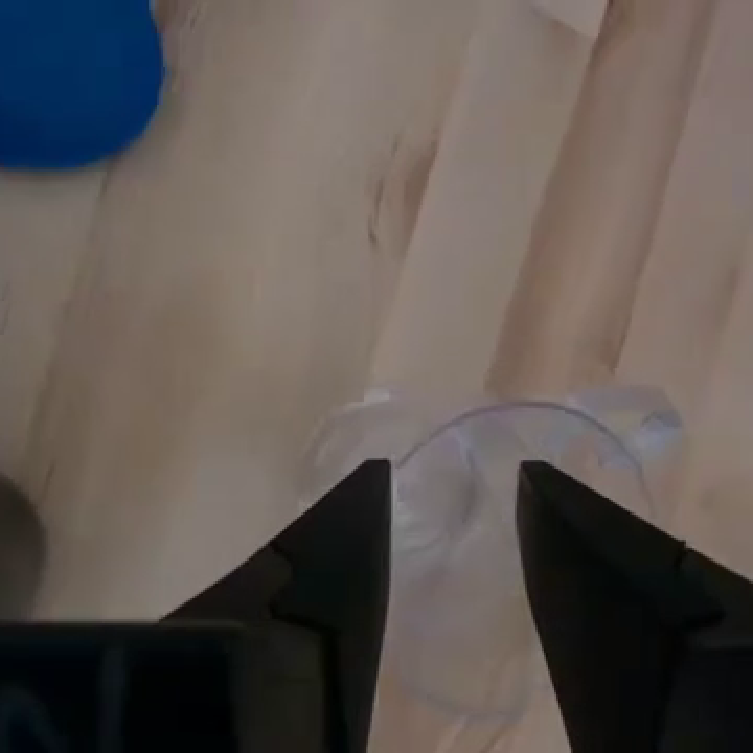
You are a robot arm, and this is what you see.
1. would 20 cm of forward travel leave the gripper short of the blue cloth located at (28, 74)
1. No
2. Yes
1
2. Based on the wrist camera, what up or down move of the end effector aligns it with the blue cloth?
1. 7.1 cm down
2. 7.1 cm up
2
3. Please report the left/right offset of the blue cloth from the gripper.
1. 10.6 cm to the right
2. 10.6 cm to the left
2
